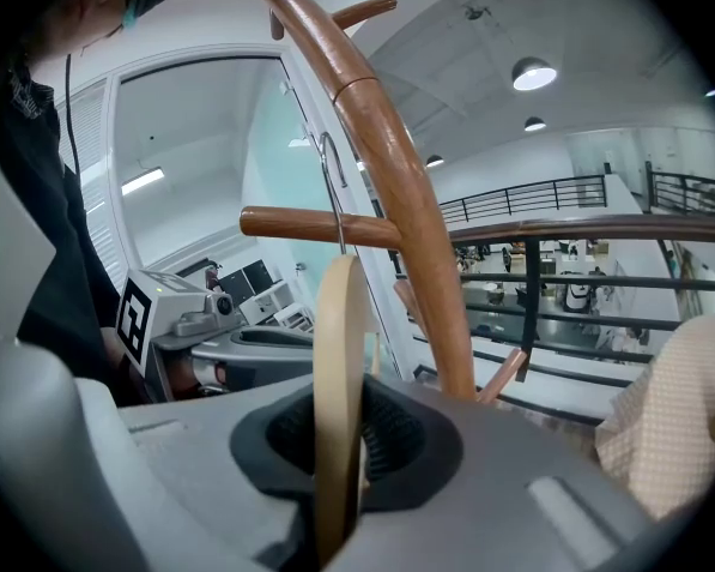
peg pixel: column 303, row 224
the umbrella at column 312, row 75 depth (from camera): umbrella not visible
